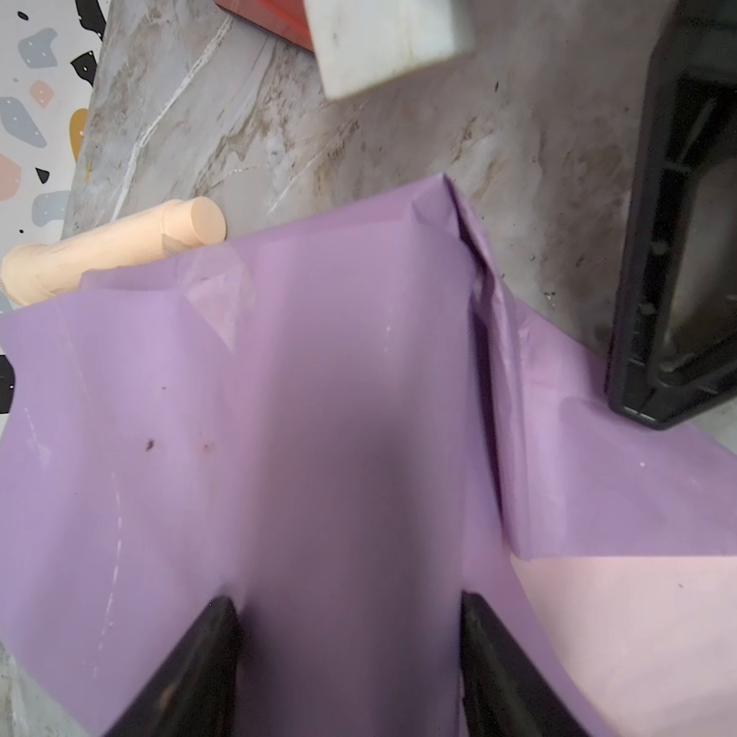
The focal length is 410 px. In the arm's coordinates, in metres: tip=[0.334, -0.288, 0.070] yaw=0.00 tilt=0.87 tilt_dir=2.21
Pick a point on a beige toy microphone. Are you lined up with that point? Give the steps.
Beige toy microphone: at (42, 272)
Spot straight below the gripper: (446, 577)
Error right in the image ≈ -0.275 m
Error up in the image ≈ 0.167 m
Image right, in the arm's axes = (cos(yaw), sin(yaw)) = (cos(0.00), sin(0.00)) = (1.000, 0.000)
Image up, in the arm's axes = (-sin(yaw), cos(yaw)) = (0.000, 1.000)
Move = error right × image right + error up × image up = -0.275 × (1.000, 0.000) + 0.167 × (0.000, 1.000) = (-0.275, 0.167) m
New position = tip + move = (0.334, -0.288) + (-0.275, 0.167) = (0.059, -0.121) m
Distance to move = √((-0.275)² + 0.167²) = 0.322 m
Lined up (within 0.02 m)? 0.322 ≥ 0.02, so no
